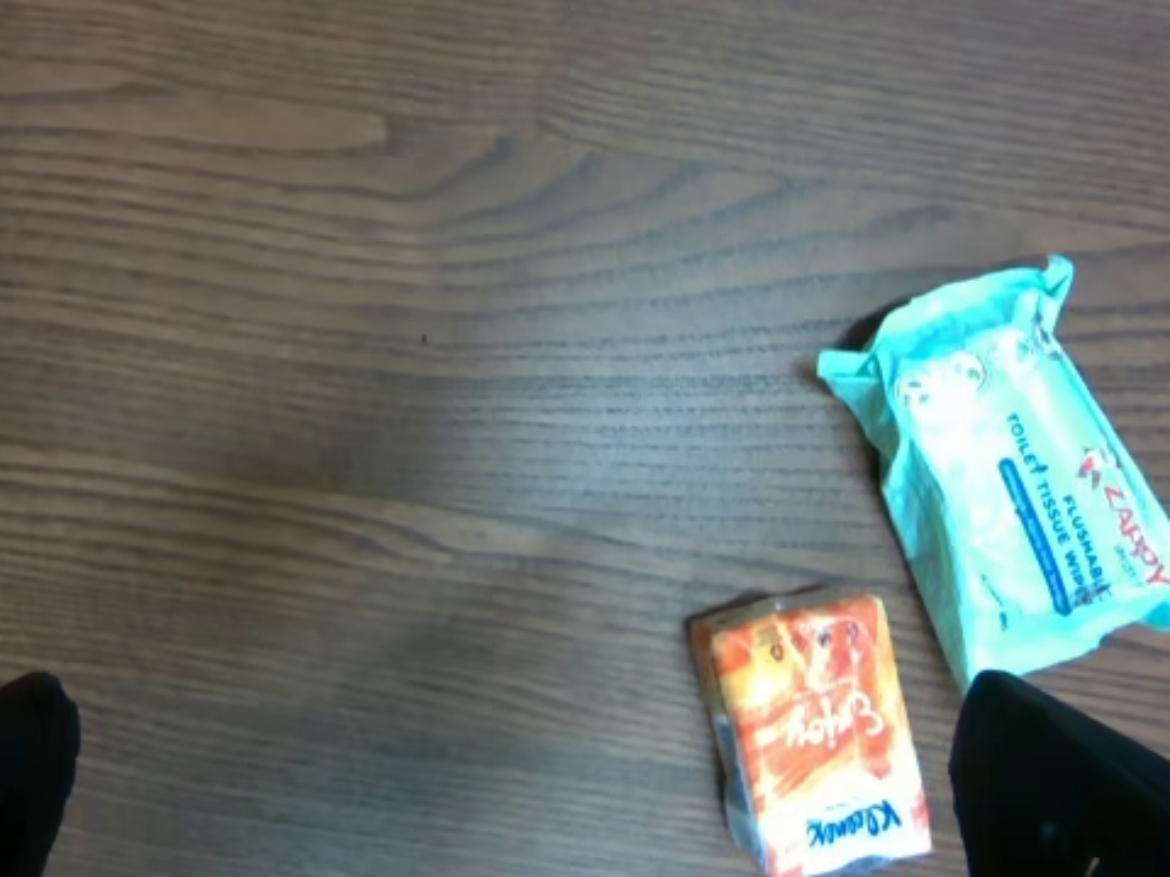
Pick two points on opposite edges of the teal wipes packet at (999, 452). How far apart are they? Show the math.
Real size ≈ 11.5 cm
Endpoints: (934, 292), (1081, 653)
Apparent size = √((1081 − 934)² + (653 − 292)²) = 390 px
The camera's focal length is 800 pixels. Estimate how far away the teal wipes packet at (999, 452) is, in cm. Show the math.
Depth = focal length × real size ÷ apparent size = 800 × 11.5 ÷ 390 = 23.6 cm
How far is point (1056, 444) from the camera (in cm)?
22.7
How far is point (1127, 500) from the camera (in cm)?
22.6
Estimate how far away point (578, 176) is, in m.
0.255
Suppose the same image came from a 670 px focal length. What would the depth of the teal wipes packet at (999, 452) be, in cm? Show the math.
Depth = focal length × real size ÷ apparent size = 670 × 11.5 ÷ 390 = 19.8 cm
